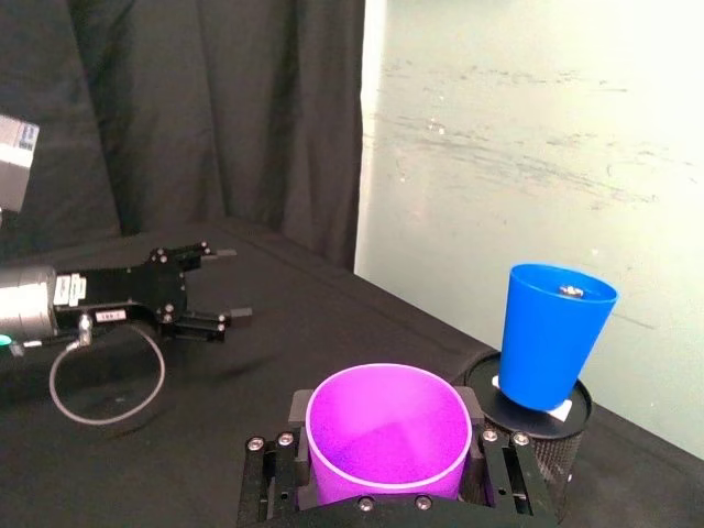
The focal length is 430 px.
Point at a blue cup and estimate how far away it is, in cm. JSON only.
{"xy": [558, 307], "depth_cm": 24.5}
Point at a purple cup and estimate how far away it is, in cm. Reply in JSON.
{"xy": [387, 426], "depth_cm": 16.5}
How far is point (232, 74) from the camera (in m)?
0.769
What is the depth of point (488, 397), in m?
0.294
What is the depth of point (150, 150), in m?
0.746
